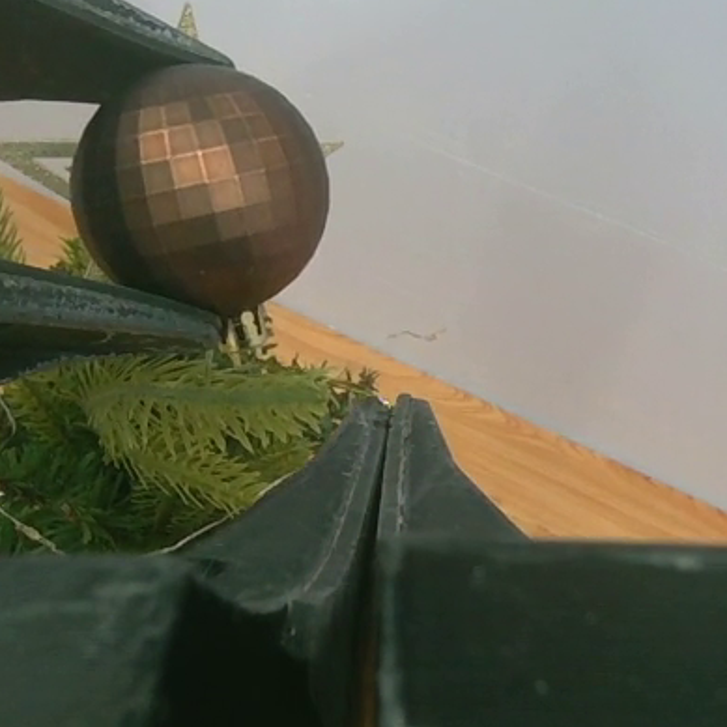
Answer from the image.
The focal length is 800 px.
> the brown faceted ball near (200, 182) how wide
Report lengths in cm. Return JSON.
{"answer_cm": 4.5}
